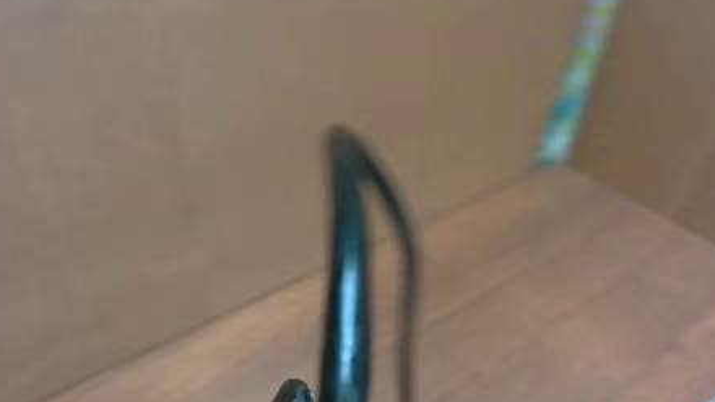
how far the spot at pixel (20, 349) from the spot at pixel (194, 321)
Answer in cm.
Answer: 20 cm
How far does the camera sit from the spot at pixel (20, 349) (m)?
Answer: 0.54 m
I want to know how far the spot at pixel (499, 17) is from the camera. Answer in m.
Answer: 0.77 m
